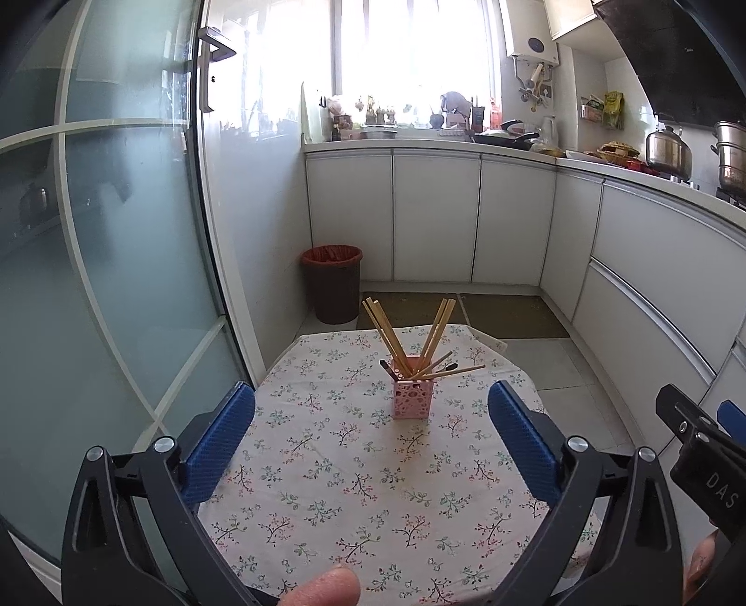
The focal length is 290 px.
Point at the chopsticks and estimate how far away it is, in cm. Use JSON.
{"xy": [438, 331], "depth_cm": 51.1}
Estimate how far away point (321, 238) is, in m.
1.381
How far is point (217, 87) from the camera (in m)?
0.343
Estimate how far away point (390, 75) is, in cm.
144.4
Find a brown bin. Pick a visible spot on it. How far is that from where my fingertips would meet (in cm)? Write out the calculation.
Where the fingertips would meet: pixel (372, 380), depth ≈ 13.1 cm
Brown bin: pixel (332, 284), depth ≈ 118.5 cm
Forward = object depth − fingertip depth = 118.5 − 13.1 = 105.4 cm
Right of the fingertips ≈ -16.8 cm
Down from the fingertips ≈ -12.0 cm
Total distance = √(forward² + right² + down²) = √(105.4² + (-16.8)² + (-12.0)²) = 107.4 cm
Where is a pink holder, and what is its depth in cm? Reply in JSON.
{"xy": [410, 399], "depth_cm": 49.4}
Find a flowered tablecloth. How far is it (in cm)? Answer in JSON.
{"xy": [326, 466], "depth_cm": 42.8}
